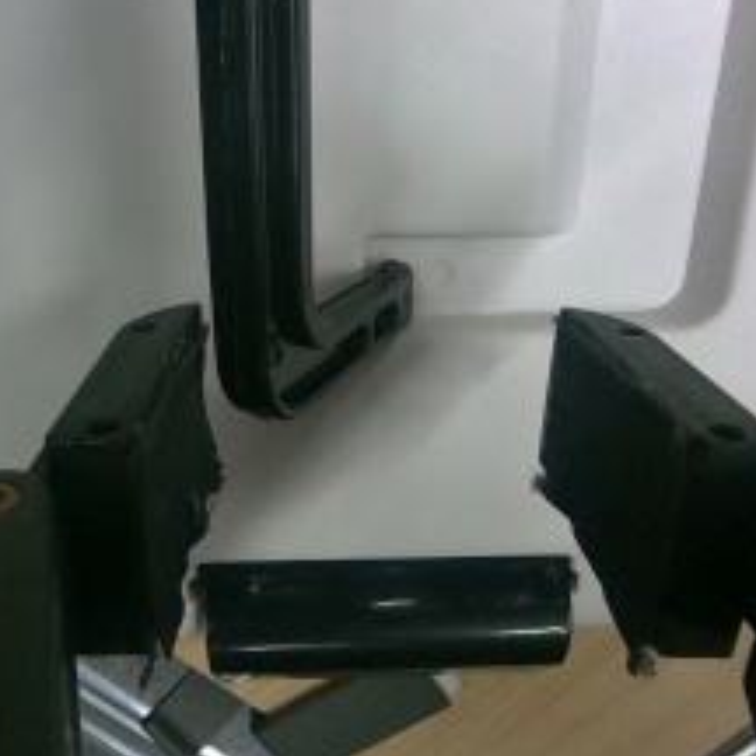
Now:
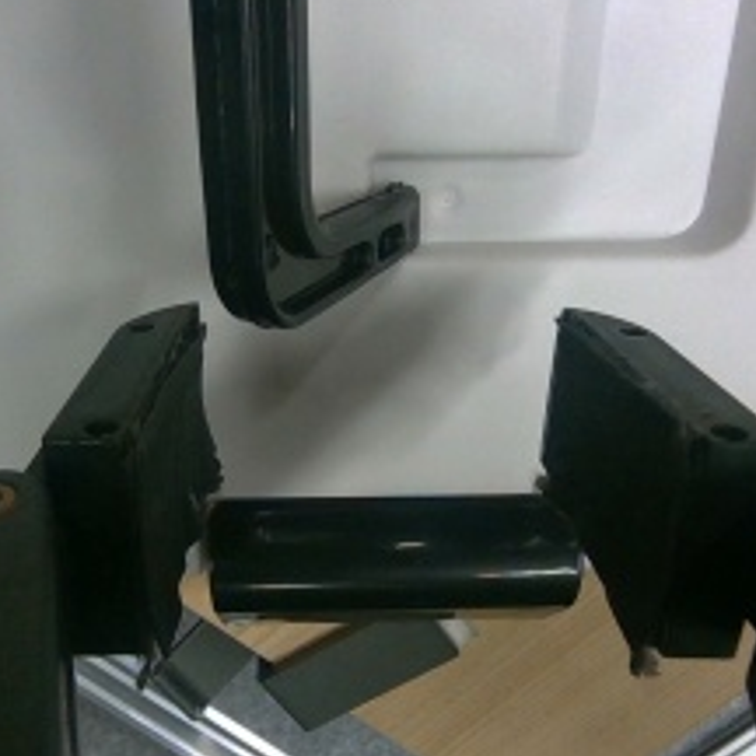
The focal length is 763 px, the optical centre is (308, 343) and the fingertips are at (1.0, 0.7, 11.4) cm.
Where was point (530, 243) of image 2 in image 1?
[522, 313]
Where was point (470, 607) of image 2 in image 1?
[460, 666]
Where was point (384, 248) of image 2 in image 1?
[380, 328]
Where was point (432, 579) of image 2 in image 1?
[422, 638]
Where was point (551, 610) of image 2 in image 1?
[540, 667]
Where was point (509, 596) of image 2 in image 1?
[499, 655]
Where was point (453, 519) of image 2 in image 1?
[444, 578]
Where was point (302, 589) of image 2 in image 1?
[296, 649]
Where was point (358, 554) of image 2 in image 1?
[350, 615]
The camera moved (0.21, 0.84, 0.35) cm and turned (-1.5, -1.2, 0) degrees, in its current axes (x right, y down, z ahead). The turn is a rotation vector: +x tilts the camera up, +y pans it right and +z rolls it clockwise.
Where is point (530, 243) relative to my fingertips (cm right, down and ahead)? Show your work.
Same point in image 1: (522, 313)
Lens distortion: small
Corrected for the turn = (522, 313) rotated by (1.5, 1.2, 0) degrees = (540, 293)
Disparity in y = 293 − 243 = 50 px
Pixels from centre = 293 − 343 = -50 px
Depth = (focal length × move down − pixels from centre × move ahead) / disparity = (763 × 0.84 − (-50) × 0.35) / 50 = (640.92 − (-17.5)) / 50 = 658.42 / 50 = 13.2 cm
Right of the camera = (x − centre x) × depth / focal length = (530 − 308) × 13.2 / 763 = 3.8 cm
Down from the camera = (y − centre y) × depth / focal length = (243 − 343) × 13.2 / 763 = -1.7 cm
Offset = (right, down, depth) − fingertips = (3.8, -1.7, 13.2) − (1.0, 0.7, 11.4) = (2.8, -2.4, 1.8) cm
Between the fingers? no
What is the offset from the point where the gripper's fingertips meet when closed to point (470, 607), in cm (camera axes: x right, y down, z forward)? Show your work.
Same point in image 1: (460, 666)
Lens distortion: small
Corrected for the turn = (460, 666) rotated by (1.5, 1.2, 0) degrees = (475, 644)
Disparity in y = 644 − 607 = 37 px
Pixels from centre = 644 − 343 = 301 px
Depth = (focal length × move down − pixels from centre × move ahead) / disparity = (763 × 0.84 − 301 × 0.35) / 37 = (640.92 − 105.35) / 37 = 535.57 / 37 = 14.5 cm
Right of the camera = (x − centre x) × depth / focal length = (470 − 308) × 14.5 / 763 = 3.1 cm
Down from the camera = (y − centre y) × depth / focal length = (607 − 343) × 14.5 / 763 = 5.0 cm
Offset = (right, down, depth) − fingertips = (3.1, 5.0, 14.5) − (1.0, 0.7, 11.4) = (2.1, 4.3, 3.1) cm
Between the fingers? no
